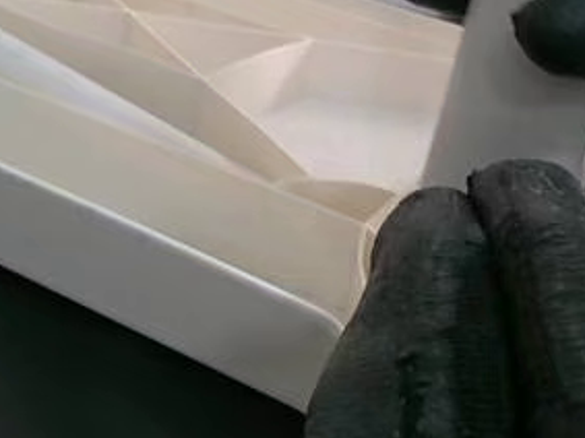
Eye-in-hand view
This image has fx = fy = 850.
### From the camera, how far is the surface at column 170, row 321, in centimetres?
22.5 cm

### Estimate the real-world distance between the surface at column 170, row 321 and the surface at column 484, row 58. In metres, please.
0.105 m

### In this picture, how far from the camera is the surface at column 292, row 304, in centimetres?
20.1 cm

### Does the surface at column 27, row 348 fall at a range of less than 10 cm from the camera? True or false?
False

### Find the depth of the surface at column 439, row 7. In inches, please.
7.4 in

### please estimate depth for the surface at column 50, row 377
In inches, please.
8.6 in

